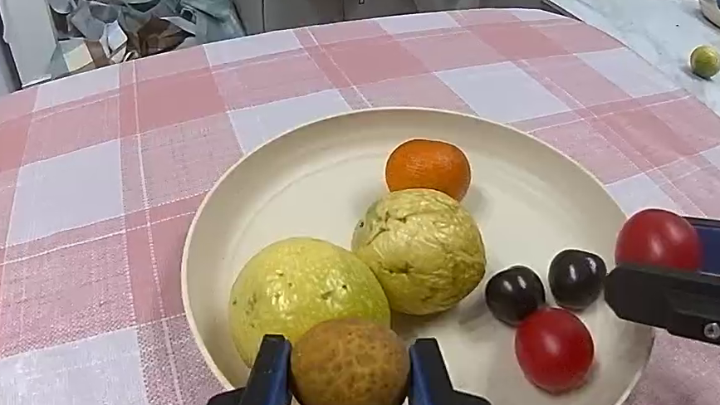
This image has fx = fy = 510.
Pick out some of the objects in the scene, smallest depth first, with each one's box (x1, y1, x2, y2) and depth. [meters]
1. yellow-green round fruit: [229, 237, 390, 367], 0.150 m
2. yellow-green round fruit: [351, 188, 486, 315], 0.174 m
3. dark cherry: [485, 266, 546, 325], 0.186 m
4. dark cherry: [548, 249, 607, 310], 0.193 m

